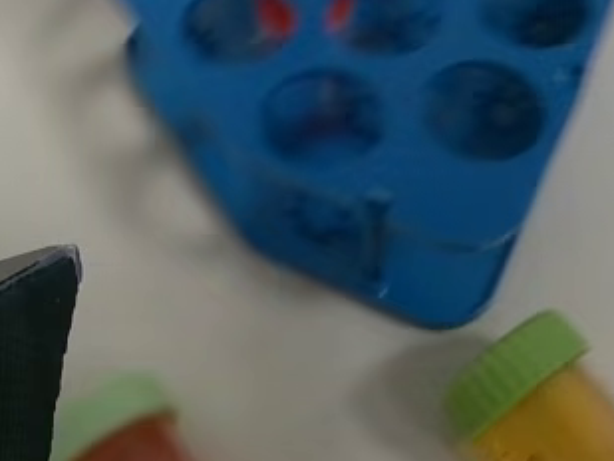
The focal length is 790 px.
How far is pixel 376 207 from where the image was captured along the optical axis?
0.162 m

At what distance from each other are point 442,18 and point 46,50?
12.5 centimetres

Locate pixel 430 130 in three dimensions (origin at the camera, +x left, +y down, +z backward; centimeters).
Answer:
(-2.7, -2.2, -17.4)

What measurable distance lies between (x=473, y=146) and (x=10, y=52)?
0.492 feet

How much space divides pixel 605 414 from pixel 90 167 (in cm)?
14.4

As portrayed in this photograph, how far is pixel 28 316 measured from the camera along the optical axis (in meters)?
0.084

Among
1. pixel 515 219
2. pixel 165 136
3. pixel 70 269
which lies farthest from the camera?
pixel 165 136

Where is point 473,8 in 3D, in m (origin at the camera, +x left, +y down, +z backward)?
(-0.041, -0.054, -0.191)

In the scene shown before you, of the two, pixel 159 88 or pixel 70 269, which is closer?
pixel 70 269

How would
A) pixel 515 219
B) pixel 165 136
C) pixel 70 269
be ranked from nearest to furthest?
pixel 70 269 < pixel 515 219 < pixel 165 136

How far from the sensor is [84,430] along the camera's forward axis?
0.156 m

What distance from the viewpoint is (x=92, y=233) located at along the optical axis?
208 mm

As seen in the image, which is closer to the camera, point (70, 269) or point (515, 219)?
point (70, 269)

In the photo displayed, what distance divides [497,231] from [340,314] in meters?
0.052

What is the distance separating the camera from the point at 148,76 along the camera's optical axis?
9.16 inches

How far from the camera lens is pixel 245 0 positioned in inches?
7.88

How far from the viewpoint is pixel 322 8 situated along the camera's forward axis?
19.1cm

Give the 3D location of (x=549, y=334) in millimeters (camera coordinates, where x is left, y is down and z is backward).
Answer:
(-50, 21, -163)

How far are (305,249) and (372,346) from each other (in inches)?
1.14

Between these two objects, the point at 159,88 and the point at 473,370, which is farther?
the point at 159,88

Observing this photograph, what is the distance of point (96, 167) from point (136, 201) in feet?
0.055

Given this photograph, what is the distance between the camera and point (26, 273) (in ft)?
0.277

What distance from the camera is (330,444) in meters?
0.178
